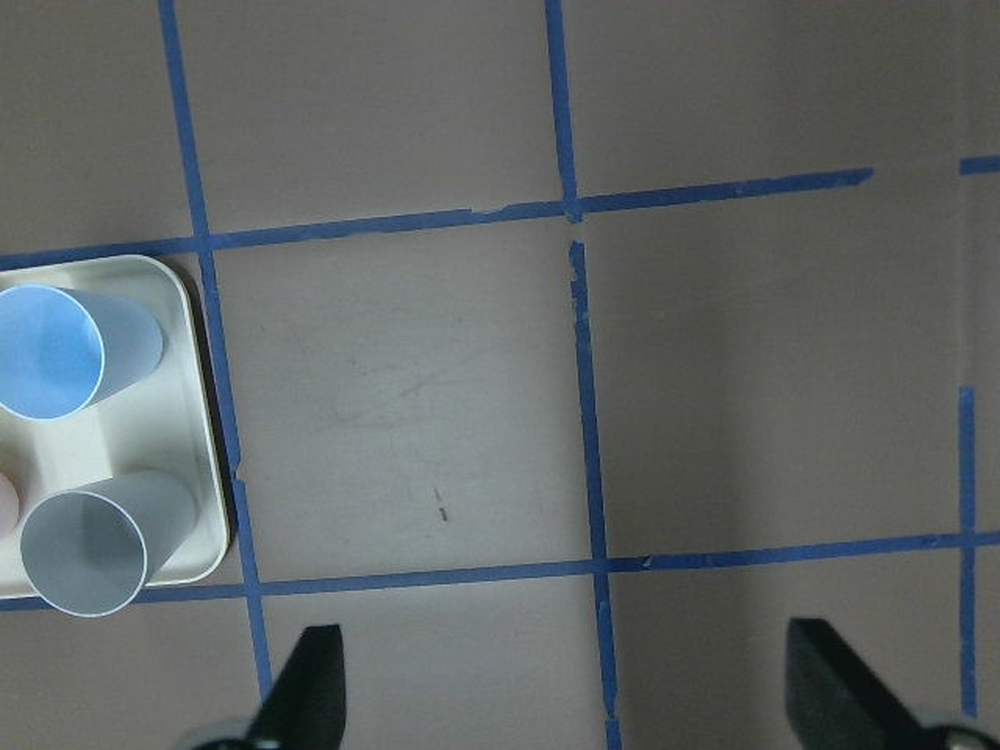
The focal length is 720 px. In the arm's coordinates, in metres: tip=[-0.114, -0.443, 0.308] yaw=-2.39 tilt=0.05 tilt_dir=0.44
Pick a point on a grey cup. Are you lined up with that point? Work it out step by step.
Grey cup: at (92, 546)
Going straight down, the gripper lands at: (548, 416)
Error right in the picture ≈ -0.297 m
Error up in the picture ≈ -0.076 m
Picture right, in the arm's axes = (cos(yaw), sin(yaw)) = (cos(-2.39), sin(-2.39)) = (-0.731, -0.683)
Picture up, in the arm's axes = (-sin(yaw), cos(yaw)) = (0.683, -0.731)
Move = error right · picture right + error up · picture up = -0.297 · (-0.731, -0.683) + (-0.076) · (0.683, -0.731) = (0.165, 0.258) m
Goal = tip + move = (-0.114, -0.443) + (0.165, 0.258) = (0.051, -0.185) m
Distance to move = √(0.165² + 0.258²) = 0.306 m
Lined up (within 0.02 m)? 0.306 ≥ 0.02, so no
